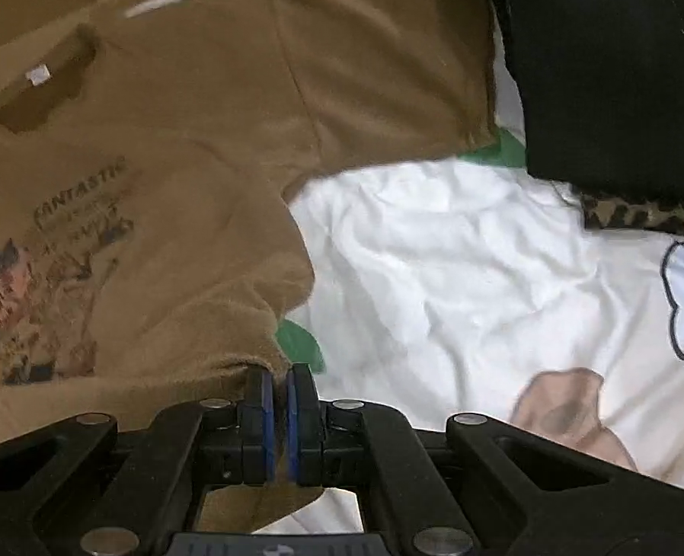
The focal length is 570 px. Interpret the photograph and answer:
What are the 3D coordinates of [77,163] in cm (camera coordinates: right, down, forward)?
(-24.7, -10.6, 48.1)

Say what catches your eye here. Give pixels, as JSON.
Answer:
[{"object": "folded black garment", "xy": [661, 17]}, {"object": "brown T-shirt", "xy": [166, 154]}, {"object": "white printed bedsheet", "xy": [478, 276]}]

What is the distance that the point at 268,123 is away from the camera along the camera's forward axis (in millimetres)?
447

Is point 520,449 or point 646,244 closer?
point 520,449

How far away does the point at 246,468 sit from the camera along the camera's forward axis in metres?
0.096

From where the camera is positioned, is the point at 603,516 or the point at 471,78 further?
the point at 471,78

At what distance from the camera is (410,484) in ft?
0.244

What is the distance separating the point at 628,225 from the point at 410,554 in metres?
0.317

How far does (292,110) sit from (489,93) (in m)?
0.158

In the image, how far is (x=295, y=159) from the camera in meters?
0.434

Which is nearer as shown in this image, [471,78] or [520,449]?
[520,449]

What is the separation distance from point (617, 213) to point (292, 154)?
9.69 inches

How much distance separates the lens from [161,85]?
0.464m

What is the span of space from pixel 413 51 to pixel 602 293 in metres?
0.225

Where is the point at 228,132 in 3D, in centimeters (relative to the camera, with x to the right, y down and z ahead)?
(-9.4, -12.1, 45.4)

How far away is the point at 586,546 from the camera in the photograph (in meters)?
0.057

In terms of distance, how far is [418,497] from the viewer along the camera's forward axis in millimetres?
71

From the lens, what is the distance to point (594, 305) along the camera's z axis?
0.324 metres
